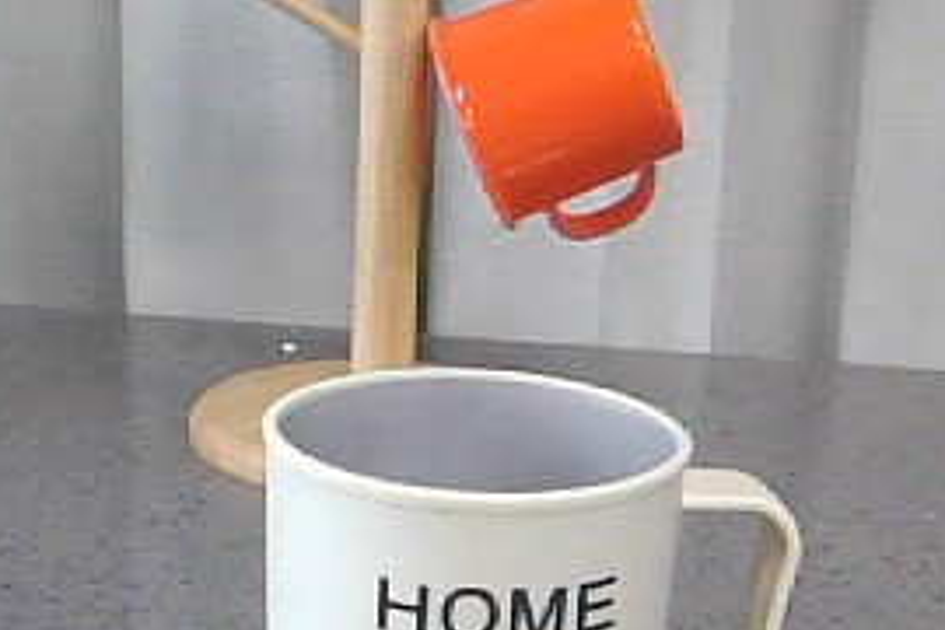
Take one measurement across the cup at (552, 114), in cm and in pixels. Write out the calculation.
Real span ≈ 6.9 cm
Endpoints: (465, 146), (663, 75)
Apparent span = sqrt((663 - 465)^2 + (146 - 75)^2) = 210 px
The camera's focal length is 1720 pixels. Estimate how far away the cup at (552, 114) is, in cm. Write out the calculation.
Depth = focal length * real span / apparent span = 1720 * 6.9 / 210 = 56.5 cm
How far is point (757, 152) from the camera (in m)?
0.75
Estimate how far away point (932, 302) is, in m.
0.76
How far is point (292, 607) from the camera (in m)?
0.32
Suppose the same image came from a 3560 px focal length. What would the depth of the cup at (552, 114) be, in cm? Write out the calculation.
Depth = focal length * real span / apparent span = 3560 * 6.9 / 210 = 117.0 cm
